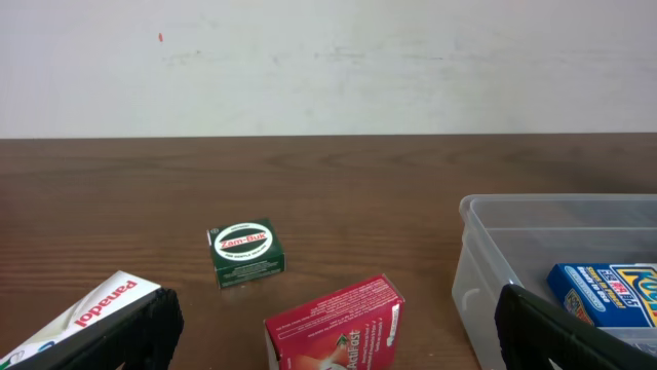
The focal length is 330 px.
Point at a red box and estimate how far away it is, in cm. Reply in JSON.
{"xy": [334, 324], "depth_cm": 19.9}
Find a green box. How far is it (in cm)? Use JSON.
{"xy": [244, 253], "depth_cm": 31.3}
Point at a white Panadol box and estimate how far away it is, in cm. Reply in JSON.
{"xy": [88, 307], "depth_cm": 25.6}
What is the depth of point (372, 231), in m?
0.385
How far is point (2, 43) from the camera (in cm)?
50.5
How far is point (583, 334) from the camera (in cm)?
6.5
